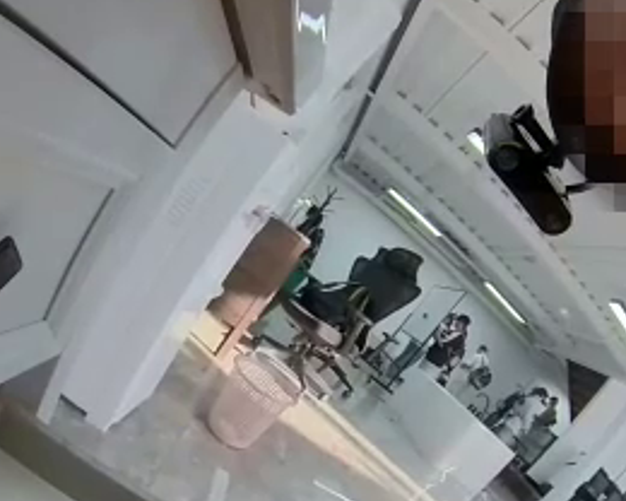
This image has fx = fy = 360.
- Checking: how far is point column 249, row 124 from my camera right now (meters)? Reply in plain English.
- Estimated at 0.85 metres.
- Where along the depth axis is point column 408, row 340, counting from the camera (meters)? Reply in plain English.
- Estimated at 5.21 metres.
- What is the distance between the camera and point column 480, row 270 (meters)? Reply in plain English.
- Around 6.17 metres.
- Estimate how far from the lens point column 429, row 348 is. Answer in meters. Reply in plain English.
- Close to 5.05 metres.
